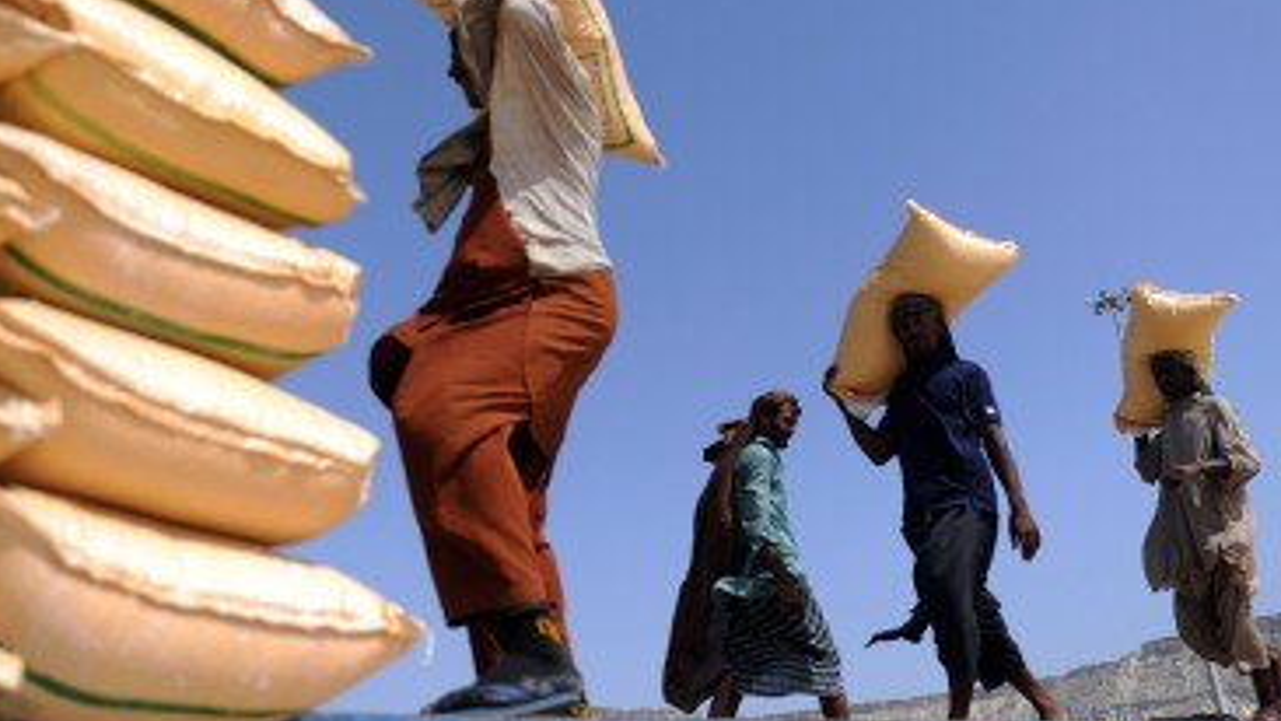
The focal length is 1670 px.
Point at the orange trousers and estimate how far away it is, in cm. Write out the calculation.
Position in the image: (495, 435)
Opposite edges: (477, 659), (530, 281)
Span in the image = √((530 - 477)² + (659 - 281)²) = 382 px
Physical span ≈ 84.5 cm
Depth = focal length · physical span / span in the image = 1670 · 84.5 / 382 = 369.4 cm
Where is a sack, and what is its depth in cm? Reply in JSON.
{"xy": [155, 617], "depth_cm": 250.6}
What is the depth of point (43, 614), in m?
2.421
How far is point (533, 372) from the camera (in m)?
3.782
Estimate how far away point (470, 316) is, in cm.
390.6
